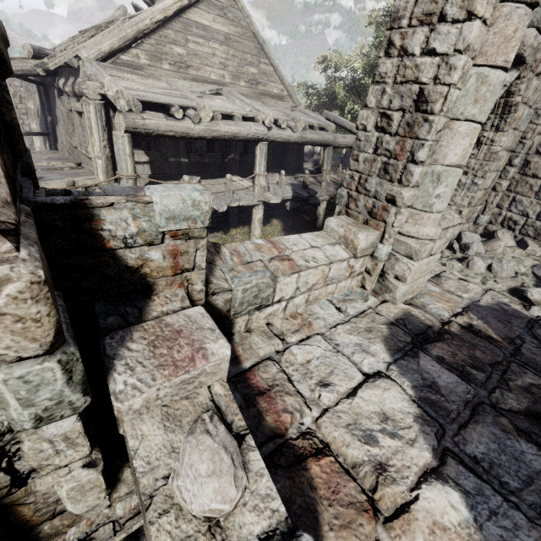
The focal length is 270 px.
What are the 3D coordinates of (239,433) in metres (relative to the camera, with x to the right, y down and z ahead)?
(-0.21, 1.11, 1.85)

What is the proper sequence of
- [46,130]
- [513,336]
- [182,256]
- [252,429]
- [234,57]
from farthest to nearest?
1. [46,130]
2. [234,57]
3. [513,336]
4. [252,429]
5. [182,256]

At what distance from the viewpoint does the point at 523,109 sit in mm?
6117

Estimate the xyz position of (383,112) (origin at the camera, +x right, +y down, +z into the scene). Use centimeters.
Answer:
(179, -251, 430)

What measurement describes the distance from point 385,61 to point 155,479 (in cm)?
562

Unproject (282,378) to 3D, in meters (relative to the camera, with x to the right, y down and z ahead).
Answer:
(0.15, 1.31, 3.29)

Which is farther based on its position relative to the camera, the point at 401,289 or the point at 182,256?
the point at 401,289

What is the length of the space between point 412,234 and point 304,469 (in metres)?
3.82

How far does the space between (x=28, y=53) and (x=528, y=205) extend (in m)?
16.7

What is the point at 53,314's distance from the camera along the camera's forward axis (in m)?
1.09

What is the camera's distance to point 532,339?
15.6 feet

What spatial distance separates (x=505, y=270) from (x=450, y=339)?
3393mm

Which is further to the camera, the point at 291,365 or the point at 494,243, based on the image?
the point at 494,243

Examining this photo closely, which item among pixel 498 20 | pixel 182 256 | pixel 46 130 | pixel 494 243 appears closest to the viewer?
pixel 182 256

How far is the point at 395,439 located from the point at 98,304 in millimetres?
3129

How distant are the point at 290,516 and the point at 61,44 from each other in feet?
59.4

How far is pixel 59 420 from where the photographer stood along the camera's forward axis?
142cm

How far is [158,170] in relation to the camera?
9.48 metres

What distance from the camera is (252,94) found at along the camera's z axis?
433 inches

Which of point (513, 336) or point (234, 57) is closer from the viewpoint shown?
point (513, 336)

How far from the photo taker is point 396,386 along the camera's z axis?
3.42 metres

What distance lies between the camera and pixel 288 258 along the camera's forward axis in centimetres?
407

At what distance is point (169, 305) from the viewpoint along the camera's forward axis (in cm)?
233
